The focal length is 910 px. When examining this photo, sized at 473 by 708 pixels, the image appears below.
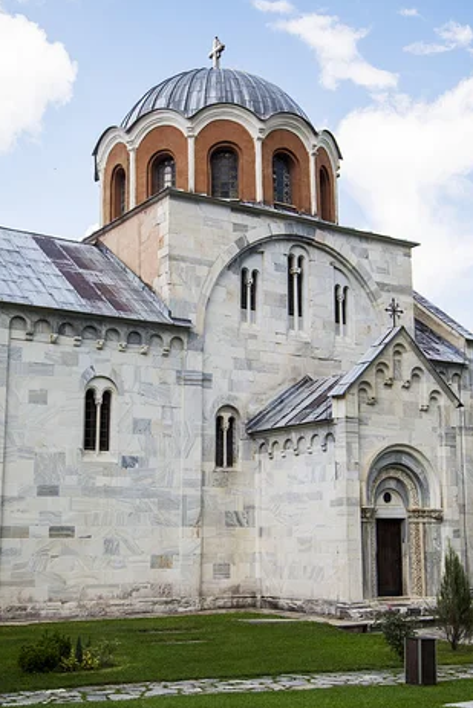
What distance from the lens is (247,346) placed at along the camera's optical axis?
84.4 feet

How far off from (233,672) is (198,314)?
1279cm

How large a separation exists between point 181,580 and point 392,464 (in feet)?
20.3

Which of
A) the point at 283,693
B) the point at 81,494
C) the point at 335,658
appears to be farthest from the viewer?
the point at 81,494

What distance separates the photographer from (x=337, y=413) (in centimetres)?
2238

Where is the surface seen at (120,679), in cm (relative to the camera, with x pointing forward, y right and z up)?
(1269, -162, -455)

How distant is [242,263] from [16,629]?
1198 centimetres

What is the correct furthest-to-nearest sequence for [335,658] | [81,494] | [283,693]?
[81,494] → [335,658] → [283,693]

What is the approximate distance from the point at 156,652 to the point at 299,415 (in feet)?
31.1

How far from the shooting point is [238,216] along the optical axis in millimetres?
26159

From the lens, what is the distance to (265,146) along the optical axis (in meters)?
28.1

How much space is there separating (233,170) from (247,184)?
77 cm

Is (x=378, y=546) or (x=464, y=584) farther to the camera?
(x=378, y=546)

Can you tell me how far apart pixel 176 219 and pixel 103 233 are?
13.6 feet

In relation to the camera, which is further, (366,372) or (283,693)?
(366,372)

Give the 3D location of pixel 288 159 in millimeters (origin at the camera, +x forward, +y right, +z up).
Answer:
(28990, 1660, 6199)

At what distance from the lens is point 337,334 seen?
27.9 meters

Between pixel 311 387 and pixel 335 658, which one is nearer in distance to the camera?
pixel 335 658

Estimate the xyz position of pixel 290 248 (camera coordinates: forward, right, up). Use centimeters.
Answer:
(2717, 160, 316)

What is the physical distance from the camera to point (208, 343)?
984 inches

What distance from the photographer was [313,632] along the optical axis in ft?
61.3

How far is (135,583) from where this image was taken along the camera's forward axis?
2251cm

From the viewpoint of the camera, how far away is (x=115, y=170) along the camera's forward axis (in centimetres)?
2979
